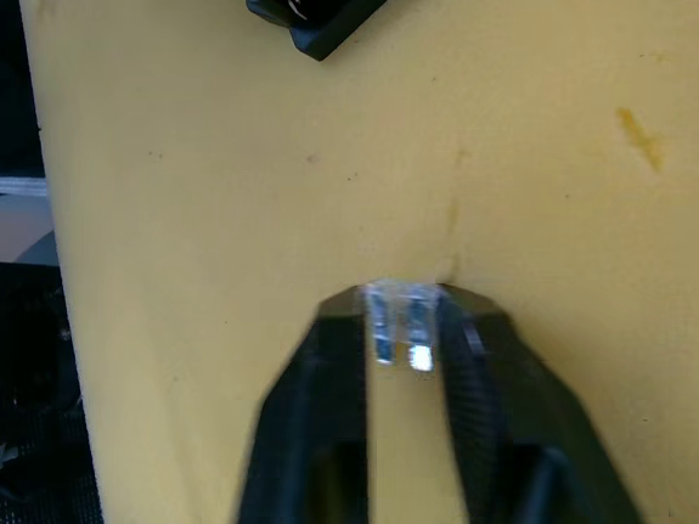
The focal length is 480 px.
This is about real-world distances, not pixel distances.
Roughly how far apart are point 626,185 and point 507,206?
0.82 inches

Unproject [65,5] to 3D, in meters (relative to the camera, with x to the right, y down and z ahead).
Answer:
(-0.134, -0.121, 0.222)

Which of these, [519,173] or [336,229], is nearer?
[519,173]

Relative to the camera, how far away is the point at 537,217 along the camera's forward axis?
3.49 inches

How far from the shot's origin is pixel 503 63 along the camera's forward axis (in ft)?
0.309

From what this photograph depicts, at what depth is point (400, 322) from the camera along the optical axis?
10.3 cm

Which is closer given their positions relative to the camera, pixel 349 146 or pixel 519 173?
pixel 519 173

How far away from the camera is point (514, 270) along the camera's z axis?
9.1 centimetres

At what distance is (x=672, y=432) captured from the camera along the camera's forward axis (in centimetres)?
7.4

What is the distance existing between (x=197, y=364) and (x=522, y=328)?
105 mm

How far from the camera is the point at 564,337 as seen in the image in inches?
3.33

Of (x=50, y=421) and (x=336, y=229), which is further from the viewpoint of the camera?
(x=50, y=421)

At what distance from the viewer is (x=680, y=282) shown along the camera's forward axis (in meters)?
0.075

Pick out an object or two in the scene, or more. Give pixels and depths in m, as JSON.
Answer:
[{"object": "pale fuse", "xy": [401, 328], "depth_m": 0.103}]

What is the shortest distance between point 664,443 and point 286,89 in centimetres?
11.7

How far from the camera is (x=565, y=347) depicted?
8.4cm

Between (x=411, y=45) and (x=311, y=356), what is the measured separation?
75mm

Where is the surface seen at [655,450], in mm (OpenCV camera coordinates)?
(50, 31, 76)
